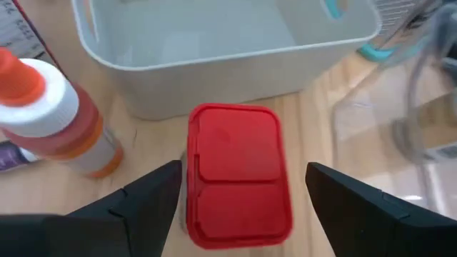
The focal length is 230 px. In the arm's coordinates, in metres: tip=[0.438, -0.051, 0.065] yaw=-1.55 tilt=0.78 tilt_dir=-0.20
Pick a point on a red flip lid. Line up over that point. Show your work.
Red flip lid: at (239, 171)
Where the gripper would land: (249, 169)
Offset right in the image ≈ -0.005 m
Offset up in the image ≈ -0.003 m
Image right, in the arm's axes = (cos(yaw), sin(yaw)) = (cos(-1.55), sin(-1.55)) = (0.021, -1.000)
Image up, in the arm's axes = (-sin(yaw), cos(yaw)) = (1.000, 0.021)
Move = offset right × image right + offset up × image up = -0.005 × (0.021, -1.000) + (-0.003) × (1.000, 0.021) = (-0.003, 0.005) m
Target = tip + move = (0.438, -0.051) + (-0.003, 0.005) = (0.435, -0.046) m
Length of the move = √((-0.003)² + 0.005²) = 0.006 m
Already lined up (within 0.02 m)? 0.006 < 0.02, so yes
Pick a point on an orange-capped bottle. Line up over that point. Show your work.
Orange-capped bottle: at (49, 113)
Where the gripper would land: (249, 169)
Offset right in the image ≈ -0.080 m
Offset up in the image ≈ 0.012 m
Image right, in the arm's axes = (cos(yaw), sin(yaw)) = (cos(-1.55), sin(-1.55)) = (0.021, -1.000)
Image up, in the arm's axes = (-sin(yaw), cos(yaw)) = (1.000, 0.021)
Move = offset right × image right + offset up × image up = -0.080 × (0.021, -1.000) + 0.012 × (1.000, 0.021) = (0.010, 0.080) m
Target = tip + move = (0.438, -0.051) + (0.010, 0.080) = (0.448, 0.029) m
Length of the move = √(0.010² + 0.080²) = 0.081 m
Already lined up (within 0.02 m)? 0.081 ≥ 0.02, so no
